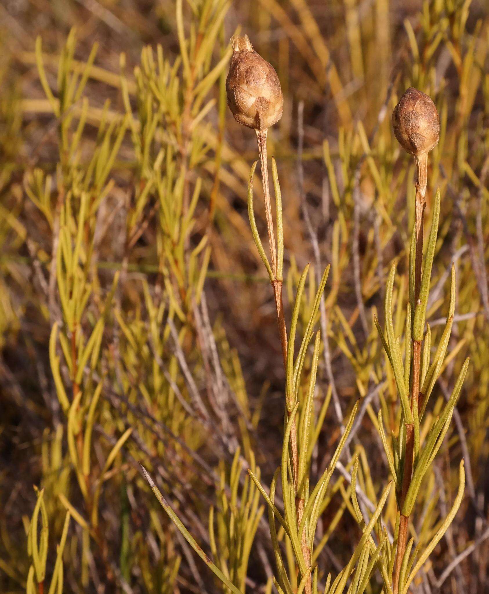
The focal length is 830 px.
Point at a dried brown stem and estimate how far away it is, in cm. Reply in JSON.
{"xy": [283, 332], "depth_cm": 17.8}
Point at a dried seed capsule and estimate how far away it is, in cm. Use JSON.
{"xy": [253, 87], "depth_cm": 17.0}
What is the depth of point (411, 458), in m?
0.184
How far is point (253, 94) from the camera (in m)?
0.170
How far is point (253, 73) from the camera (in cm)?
16.9
